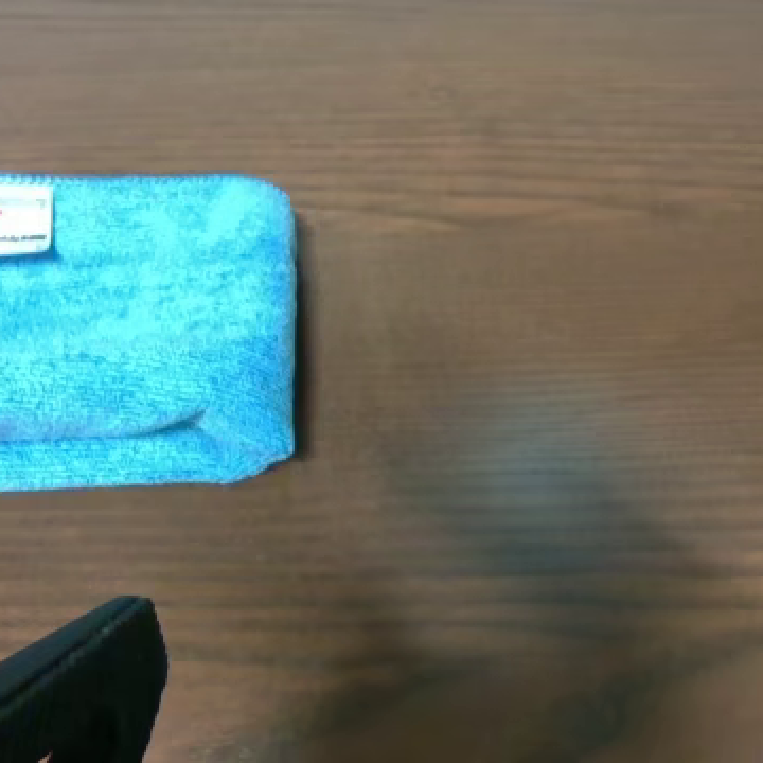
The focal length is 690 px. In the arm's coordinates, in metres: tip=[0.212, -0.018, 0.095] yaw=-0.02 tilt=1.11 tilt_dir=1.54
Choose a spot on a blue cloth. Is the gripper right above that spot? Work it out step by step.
Blue cloth: pixel (81, 367)
Where the gripper would land: (448, 757)
Offset right in the image ≈ -0.116 m
Offset up in the image ≈ 0.100 m
Image right, in the arm's axes = (cos(yaw), sin(yaw)) = (cos(-0.02), sin(-0.02)) = (1.000, -0.020)
Image up, in the arm's axes = (-sin(yaw), cos(yaw)) = (0.020, 1.000)
Move = offset right × image right + offset up × image up = -0.116 × (1.000, -0.020) + 0.100 × (0.020, 1.000) = (-0.114, 0.102) m
Goal = tip + move = (0.212, -0.018) + (-0.114, 0.102) = (0.098, 0.084) m
Distance to move = √((-0.114)² + 0.102²) = 0.153 m
Lined up (within 0.02 m)? 0.153 ≥ 0.02, so no
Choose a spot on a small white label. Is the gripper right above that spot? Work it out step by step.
Small white label: pixel (20, 204)
Where the gripper would land: (448, 757)
Offset right in the image ≈ -0.159 m
Offset up in the image ≈ 0.168 m
Image right, in the arm's axes = (cos(yaw), sin(yaw)) = (cos(-0.02), sin(-0.02)) = (1.000, -0.020)
Image up, in the arm's axes = (-sin(yaw), cos(yaw)) = (0.020, 1.000)
Move = offset right × image right + offset up × image up = -0.159 × (1.000, -0.020) + 0.168 × (0.020, 1.000) = (-0.156, 0.171) m
Goal = tip + move = (0.212, -0.018) + (-0.156, 0.171) = (0.056, 0.153) m
Distance to move = √((-0.156)² + 0.171²) = 0.231 m
Lined up (within 0.02 m)? 0.231 ≥ 0.02, so no
